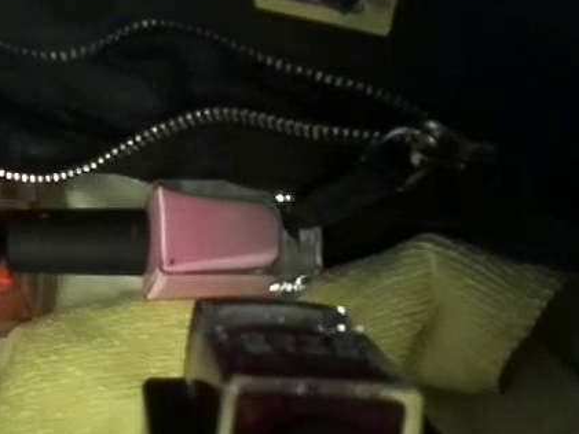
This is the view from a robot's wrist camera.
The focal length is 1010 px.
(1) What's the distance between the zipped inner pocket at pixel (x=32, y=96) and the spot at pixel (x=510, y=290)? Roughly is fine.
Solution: Just about 0.12 m.
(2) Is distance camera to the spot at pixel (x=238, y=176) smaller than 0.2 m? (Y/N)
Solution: N
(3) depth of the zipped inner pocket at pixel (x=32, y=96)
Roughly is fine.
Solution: It's 0.24 m away.
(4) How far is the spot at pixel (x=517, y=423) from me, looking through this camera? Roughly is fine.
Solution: Looks like 0.26 m.
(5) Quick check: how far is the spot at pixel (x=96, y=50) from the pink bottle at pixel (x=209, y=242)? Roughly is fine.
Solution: Roughly 0.06 m in a straight line.
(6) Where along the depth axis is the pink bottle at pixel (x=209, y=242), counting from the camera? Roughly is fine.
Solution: 0.25 m or so.
